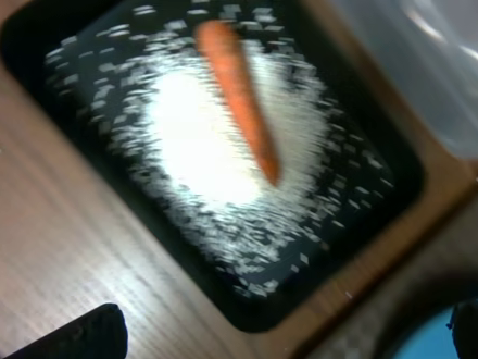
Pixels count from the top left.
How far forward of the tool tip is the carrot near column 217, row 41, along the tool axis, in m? 0.202
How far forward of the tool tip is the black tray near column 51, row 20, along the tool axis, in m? 0.208
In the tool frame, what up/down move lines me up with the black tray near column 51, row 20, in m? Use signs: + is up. 0.075
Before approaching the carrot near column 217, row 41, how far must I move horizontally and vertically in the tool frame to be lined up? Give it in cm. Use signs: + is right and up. (-4.9, 6.1)
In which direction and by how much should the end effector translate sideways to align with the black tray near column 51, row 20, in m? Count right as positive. -0.168
